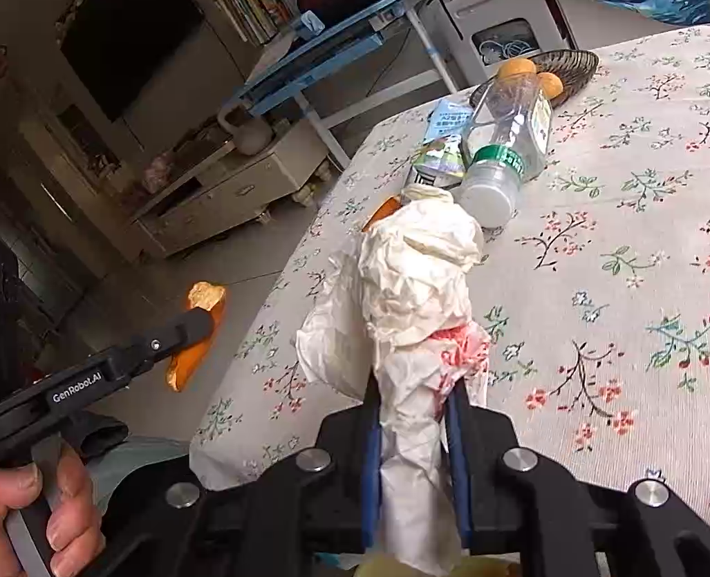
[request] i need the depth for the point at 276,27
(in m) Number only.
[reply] 1.41
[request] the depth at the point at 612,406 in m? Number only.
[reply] 0.15
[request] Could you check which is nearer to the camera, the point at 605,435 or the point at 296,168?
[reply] point at 605,435
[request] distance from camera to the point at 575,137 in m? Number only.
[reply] 0.30
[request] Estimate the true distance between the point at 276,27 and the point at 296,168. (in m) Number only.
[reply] 0.59
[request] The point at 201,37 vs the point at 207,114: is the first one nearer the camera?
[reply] Yes.
